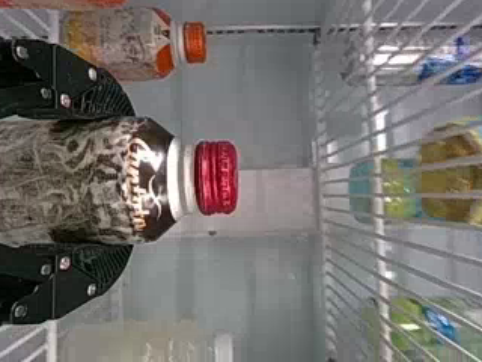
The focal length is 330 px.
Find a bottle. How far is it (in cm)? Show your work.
Position in the image: (74, 181)
Endpoints: (100, 122), (103, 242)
Size in pixels = √((103 - 100)² + (242 - 122)²) = 120 px
Actual size ≈ 5.7 cm
Distance from the camera = focal length × actual size / size in pixels = 330 × 5.7 / 120 = 15.7 cm
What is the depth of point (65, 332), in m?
0.299
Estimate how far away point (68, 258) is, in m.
0.129
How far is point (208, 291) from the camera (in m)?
0.457
